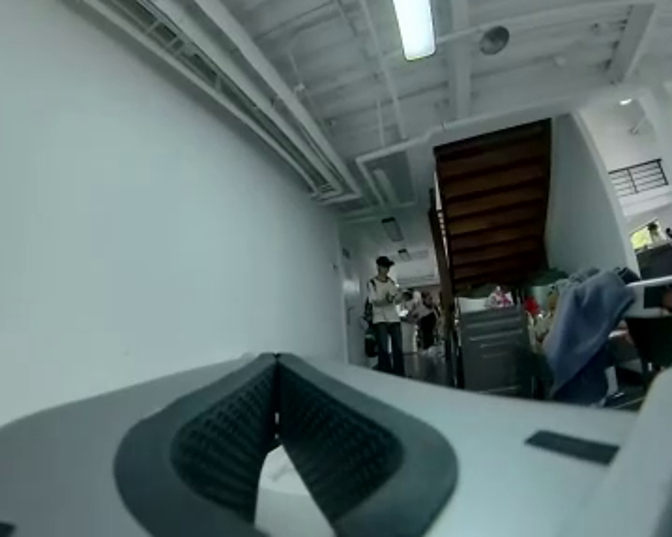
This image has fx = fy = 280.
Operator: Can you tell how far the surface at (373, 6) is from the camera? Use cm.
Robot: 125.7 cm
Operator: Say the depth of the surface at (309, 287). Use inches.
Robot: 103.6 in
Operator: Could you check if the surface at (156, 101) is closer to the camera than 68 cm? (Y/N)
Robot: N
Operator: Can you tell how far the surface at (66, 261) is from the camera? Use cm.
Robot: 69.3 cm
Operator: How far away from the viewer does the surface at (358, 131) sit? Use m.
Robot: 2.468 m
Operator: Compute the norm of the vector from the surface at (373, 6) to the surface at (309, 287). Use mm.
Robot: 2232 mm
